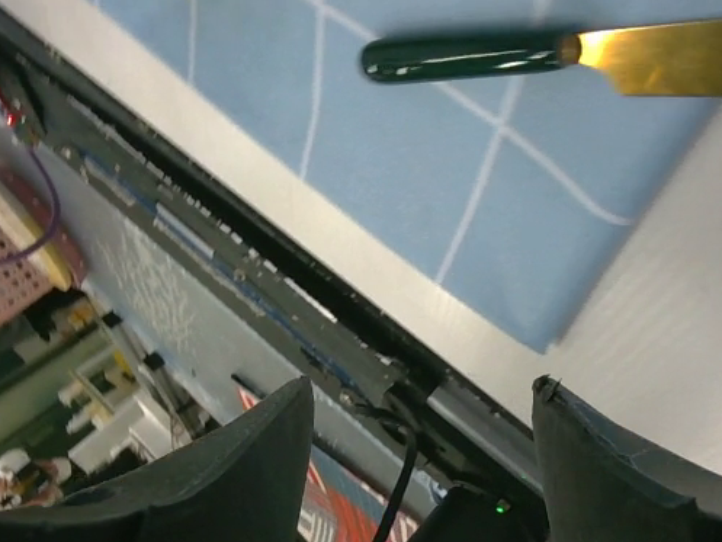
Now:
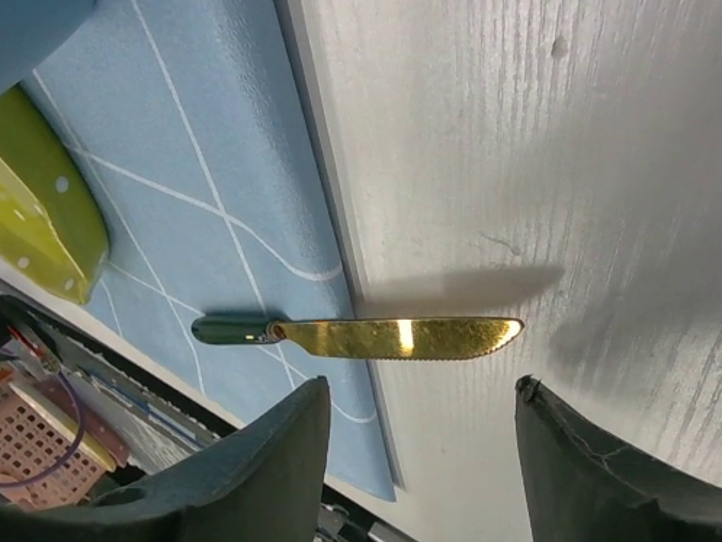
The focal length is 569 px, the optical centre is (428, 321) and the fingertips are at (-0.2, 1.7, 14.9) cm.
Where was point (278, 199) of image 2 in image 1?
out of view
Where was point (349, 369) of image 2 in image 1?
[668, 122]
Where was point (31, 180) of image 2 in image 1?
out of view
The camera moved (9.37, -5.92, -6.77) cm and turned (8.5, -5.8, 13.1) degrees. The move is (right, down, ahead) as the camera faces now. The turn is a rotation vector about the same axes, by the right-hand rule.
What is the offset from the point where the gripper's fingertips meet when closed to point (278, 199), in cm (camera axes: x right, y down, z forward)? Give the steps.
In image 1: out of view, so can't triangulate
Depth by eye ≈ 15.3 cm
Right of the camera = (x - centre x) · depth / focal length = (278 - 428) · 15.3 / 569 = -4.0 cm
Down from the camera = (y - centre y) · depth / focal length = (199 - 321) · 15.3 / 569 = -3.3 cm
From the fingertips = (right, down, depth) - fingertips = (-4.0, -3.3, 15.3) - (-0.2, 1.7, 14.9) = (-3.8, -5.0, 0.4) cm
Between the fingers? no
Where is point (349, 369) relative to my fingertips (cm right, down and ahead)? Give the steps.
In image 1: (668, 122)
Lens distortion: small
Corrected for the turn = (668, 122) rotated by (-8.5, 5.8, -13.1) degrees = (682, 151)
Parallax in x = 682 - 349 = 333 px
Pixels from centre = 682 - 428 = 254 px
Depth = (focal length · move right - pixels from centre · move ahead) / parallax = (569 · 9.37 - 254 · (-6.77)) / 333 = (5331.53 - (-1719.58)) / 333 = 7051.11 / 333 = 21.2 cm
Right of the camera = (x - centre x) · depth / focal length = (349 - 428) · 21.2 / 569 = -2.9 cm
Down from the camera = (y - centre y) · depth / focal length = (369 - 321) · 21.2 / 569 = 1.8 cm
From the fingertips = (right, down, depth) - fingertips = (-2.9, 1.8, 21.2) - (-0.2, 1.7, 14.9) = (-2.7, 0.1, 6.3) cm
Between the fingers? no
